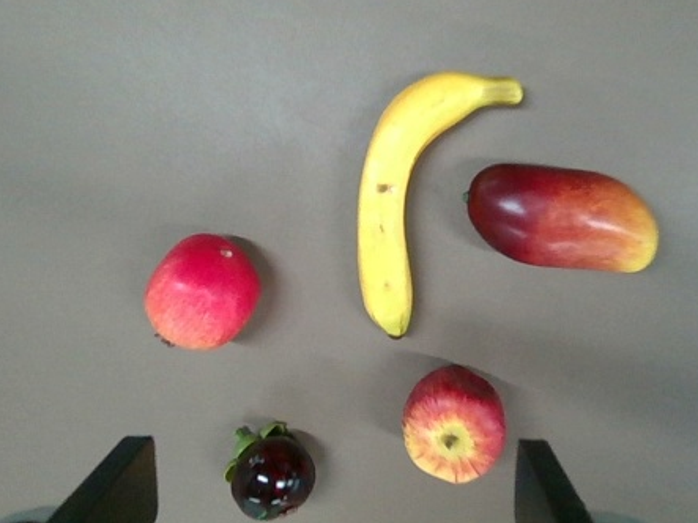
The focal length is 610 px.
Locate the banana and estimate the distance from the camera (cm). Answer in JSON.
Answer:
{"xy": [393, 194], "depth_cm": 40.3}

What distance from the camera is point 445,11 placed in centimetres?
41.0

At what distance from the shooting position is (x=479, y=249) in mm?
433

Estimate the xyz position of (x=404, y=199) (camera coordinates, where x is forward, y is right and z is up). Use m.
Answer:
(0.408, 0.037, 0.042)

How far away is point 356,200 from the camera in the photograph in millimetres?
444

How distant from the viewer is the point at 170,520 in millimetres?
518

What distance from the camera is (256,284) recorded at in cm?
43.6

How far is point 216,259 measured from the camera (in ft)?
1.373

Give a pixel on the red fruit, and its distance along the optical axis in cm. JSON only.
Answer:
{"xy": [204, 290], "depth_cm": 41.1}

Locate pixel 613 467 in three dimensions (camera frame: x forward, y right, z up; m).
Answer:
(0.439, 0.192, -0.149)

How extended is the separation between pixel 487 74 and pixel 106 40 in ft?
0.934

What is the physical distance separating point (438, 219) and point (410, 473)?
0.196 metres

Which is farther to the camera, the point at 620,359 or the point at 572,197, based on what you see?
the point at 620,359

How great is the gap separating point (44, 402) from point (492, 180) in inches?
16.09

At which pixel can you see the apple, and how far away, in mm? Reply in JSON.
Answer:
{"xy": [454, 422], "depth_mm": 390}

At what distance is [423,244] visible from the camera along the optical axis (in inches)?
17.33

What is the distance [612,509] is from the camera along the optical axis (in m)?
0.444

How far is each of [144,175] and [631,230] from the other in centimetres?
34.9

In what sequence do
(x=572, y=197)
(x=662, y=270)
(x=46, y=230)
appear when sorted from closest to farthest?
(x=572, y=197), (x=662, y=270), (x=46, y=230)

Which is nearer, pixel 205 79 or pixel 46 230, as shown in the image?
pixel 205 79
